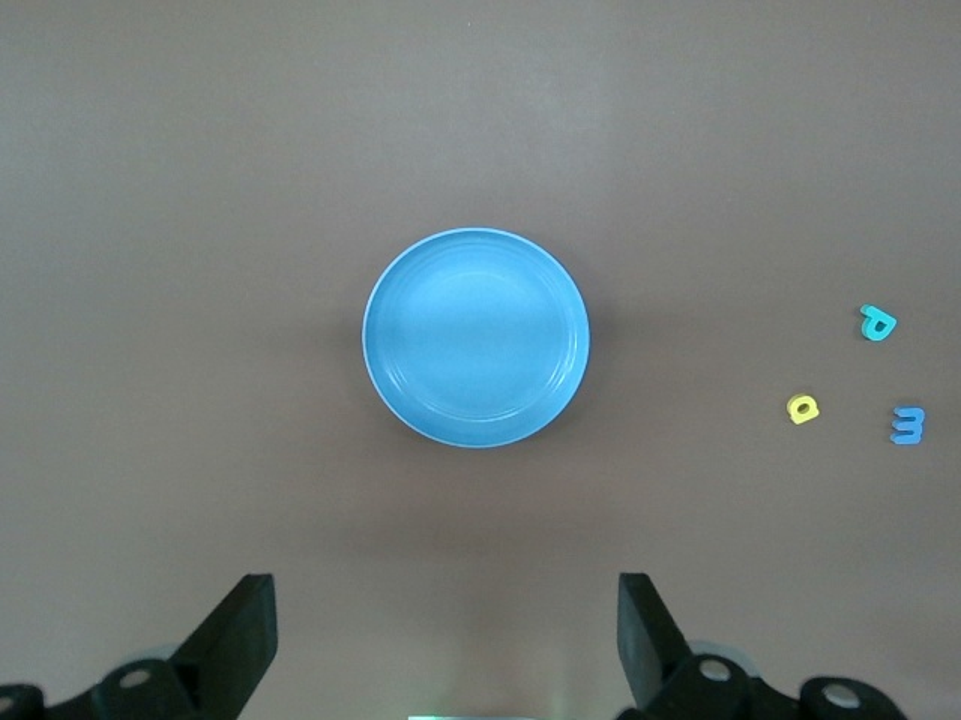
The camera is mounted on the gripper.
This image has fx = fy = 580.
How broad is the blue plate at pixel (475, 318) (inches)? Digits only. 7.7
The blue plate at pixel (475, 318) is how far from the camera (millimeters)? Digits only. 519
